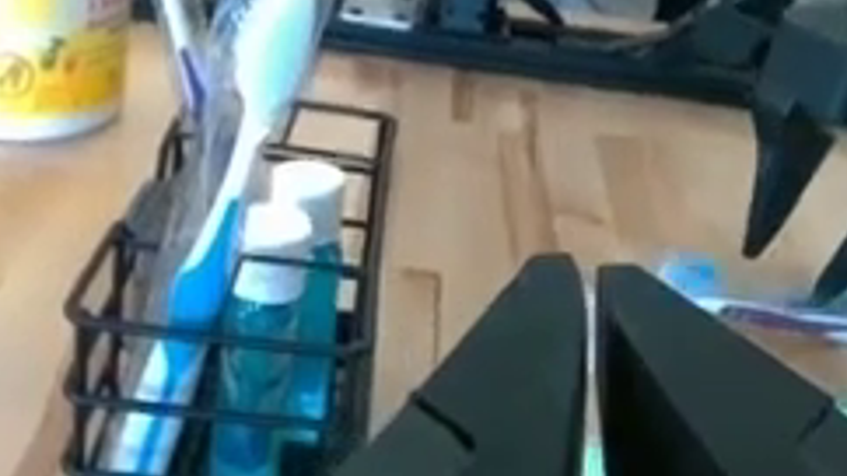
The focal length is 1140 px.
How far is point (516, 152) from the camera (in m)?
0.61
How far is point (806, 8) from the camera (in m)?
0.49
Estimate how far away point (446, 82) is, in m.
0.69
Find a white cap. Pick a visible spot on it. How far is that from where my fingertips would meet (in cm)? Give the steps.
Where the fingertips would meet: at (590, 306), depth ≈ 11.0 cm
White cap: at (278, 232), depth ≈ 31.0 cm
Ahead = object depth - fingertip depth = 31.0 - 11.0 = 20.0 cm
Right of the fingertips ≈ -6.7 cm
Down from the fingertips ≈ 1.5 cm
Straight-line distance = √(ahead² + right² + down²) = √(20.0² + (-6.7)² + 1.5²) = 21.1 cm
